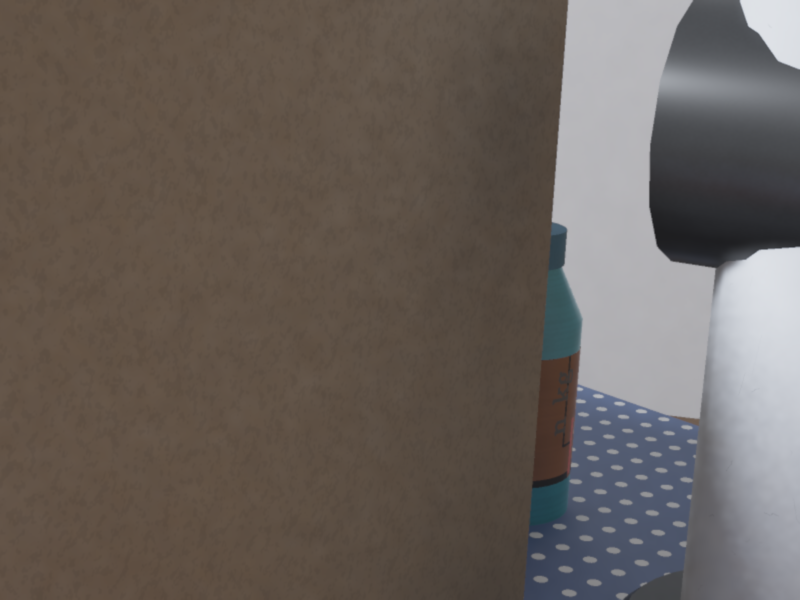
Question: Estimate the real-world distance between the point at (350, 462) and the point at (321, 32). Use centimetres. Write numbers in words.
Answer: eleven centimetres

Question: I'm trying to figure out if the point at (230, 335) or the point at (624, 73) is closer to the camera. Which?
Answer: the point at (230, 335)

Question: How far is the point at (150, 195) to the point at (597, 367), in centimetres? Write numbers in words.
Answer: two hundred ninety-three centimetres

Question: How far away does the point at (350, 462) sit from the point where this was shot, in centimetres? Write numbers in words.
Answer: thirty-seven centimetres

